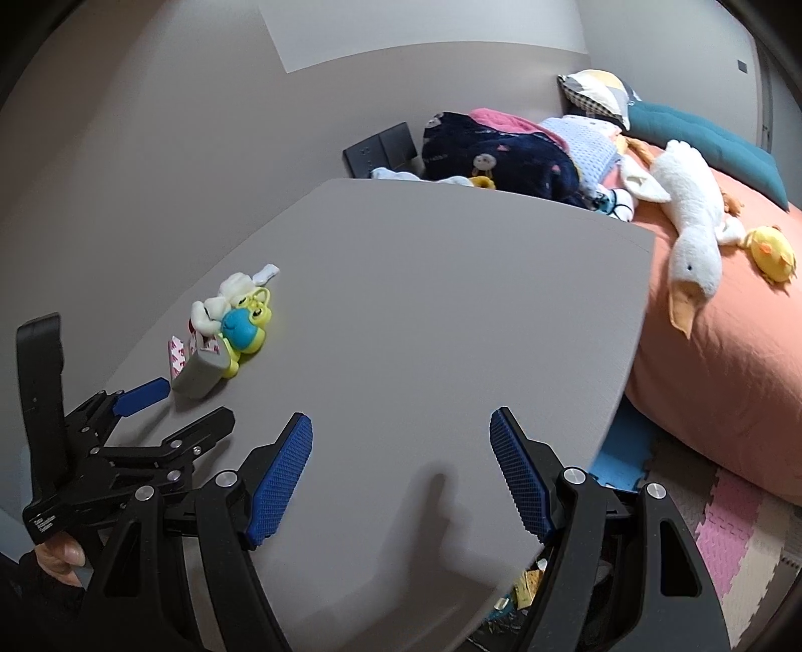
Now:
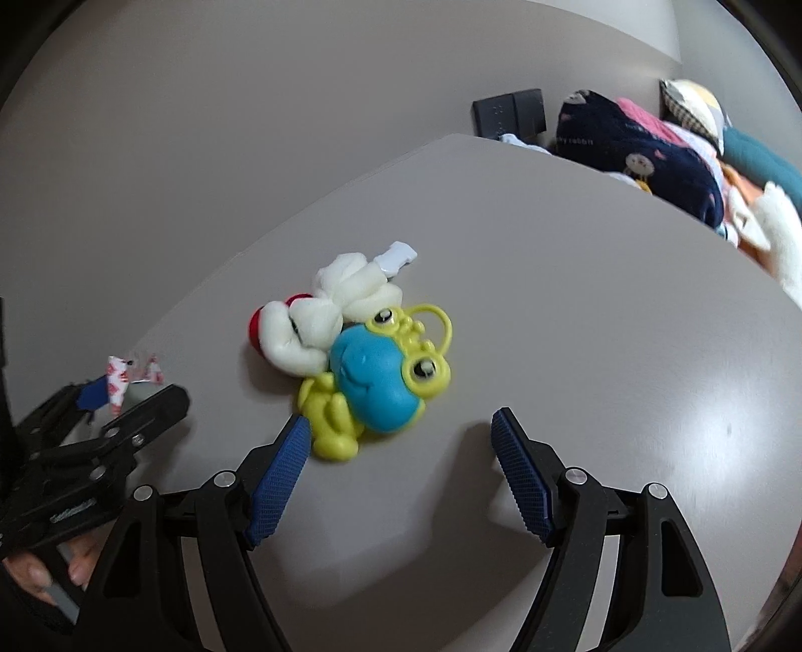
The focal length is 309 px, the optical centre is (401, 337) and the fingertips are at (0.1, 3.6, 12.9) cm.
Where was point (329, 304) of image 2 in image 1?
[222, 298]
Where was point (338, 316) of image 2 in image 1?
[226, 303]
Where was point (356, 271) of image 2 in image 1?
[236, 280]
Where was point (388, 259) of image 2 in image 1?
[260, 274]
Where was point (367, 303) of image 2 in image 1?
[243, 298]
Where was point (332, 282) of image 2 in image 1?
[225, 288]
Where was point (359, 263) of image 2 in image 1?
[238, 276]
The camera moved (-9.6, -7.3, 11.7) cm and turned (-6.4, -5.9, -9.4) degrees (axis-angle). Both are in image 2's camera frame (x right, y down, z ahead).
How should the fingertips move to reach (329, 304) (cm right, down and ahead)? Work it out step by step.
Match in image 1: (222, 298)
Lens distortion: too large to triangulate
Depth: about 14.2 cm
Right of the camera = (x - centre x) * depth / focal length = (329 - 401) * 14.2 / 309 = -3.3 cm
Down from the camera = (y - centre y) * depth / focal length = (304 - 337) * 14.2 / 309 = -1.5 cm
From the fingertips = (right, down, depth) - fingertips = (-3.3, -1.5, 14.2) - (0.1, 3.6, 12.9) = (-3.4, -5.1, 1.3) cm
Would closing now pinch that exact spot? no
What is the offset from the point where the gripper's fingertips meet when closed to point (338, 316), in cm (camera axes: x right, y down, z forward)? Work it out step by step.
Match in image 1: (226, 303)
Lens distortion: too large to triangulate
Depth: about 14.1 cm
Right of the camera = (x - centre x) * depth / focal length = (338 - 401) * 14.1 / 309 = -2.9 cm
Down from the camera = (y - centre y) * depth / focal length = (316 - 337) * 14.1 / 309 = -1.0 cm
From the fingertips = (right, down, depth) - fingertips = (-2.9, -1.0, 14.1) - (0.1, 3.6, 12.9) = (-3.0, -4.6, 1.2) cm
Would closing now pinch that exact spot? no
